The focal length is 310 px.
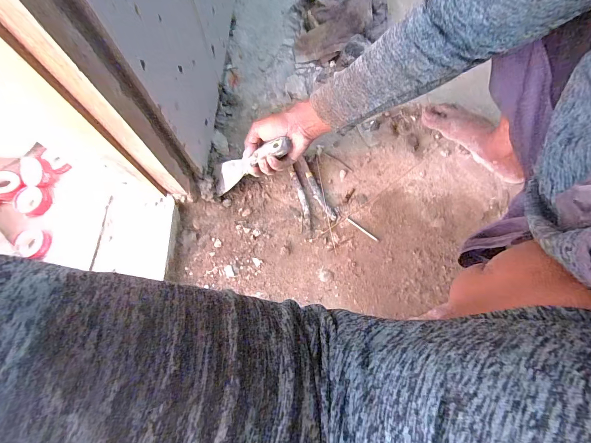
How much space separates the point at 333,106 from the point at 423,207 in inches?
11.36

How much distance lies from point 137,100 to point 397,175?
481 millimetres

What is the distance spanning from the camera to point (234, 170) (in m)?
0.58

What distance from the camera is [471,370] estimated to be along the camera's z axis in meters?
0.11

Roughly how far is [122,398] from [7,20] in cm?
32.8

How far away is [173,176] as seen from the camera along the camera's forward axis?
507mm

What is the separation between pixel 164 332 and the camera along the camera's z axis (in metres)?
0.11

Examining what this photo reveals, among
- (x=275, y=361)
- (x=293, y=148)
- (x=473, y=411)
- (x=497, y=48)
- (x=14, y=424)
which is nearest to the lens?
(x=14, y=424)

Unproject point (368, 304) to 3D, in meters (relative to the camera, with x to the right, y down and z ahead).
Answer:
(0.129, 0.147, 0.546)

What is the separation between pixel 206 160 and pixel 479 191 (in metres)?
0.55

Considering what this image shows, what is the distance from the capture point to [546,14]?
260 mm

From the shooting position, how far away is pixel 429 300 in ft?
1.78

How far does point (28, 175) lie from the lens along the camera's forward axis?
592 mm

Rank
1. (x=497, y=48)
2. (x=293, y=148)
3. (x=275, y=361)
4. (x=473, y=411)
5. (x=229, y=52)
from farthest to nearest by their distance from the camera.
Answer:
(x=229, y=52), (x=293, y=148), (x=497, y=48), (x=275, y=361), (x=473, y=411)

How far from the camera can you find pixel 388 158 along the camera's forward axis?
0.65 meters

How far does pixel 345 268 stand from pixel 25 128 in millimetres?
657

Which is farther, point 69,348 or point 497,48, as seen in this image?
point 497,48

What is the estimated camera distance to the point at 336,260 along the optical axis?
1.898 ft

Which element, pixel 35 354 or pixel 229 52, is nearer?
pixel 35 354

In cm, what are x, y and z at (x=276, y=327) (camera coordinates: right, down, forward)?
(-0.9, 5.1, 15.0)

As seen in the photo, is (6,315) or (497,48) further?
(497,48)

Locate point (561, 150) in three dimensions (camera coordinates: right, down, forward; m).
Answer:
(0.202, -0.054, 0.232)

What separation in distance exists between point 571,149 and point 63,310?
31.0cm
